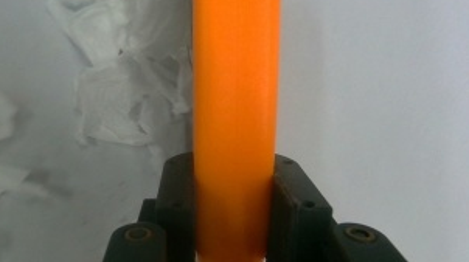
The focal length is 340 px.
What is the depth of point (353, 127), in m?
0.168
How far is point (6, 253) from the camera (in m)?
0.150
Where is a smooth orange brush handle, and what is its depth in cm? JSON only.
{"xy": [236, 0], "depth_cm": 8.0}
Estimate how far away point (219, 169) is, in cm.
8.8
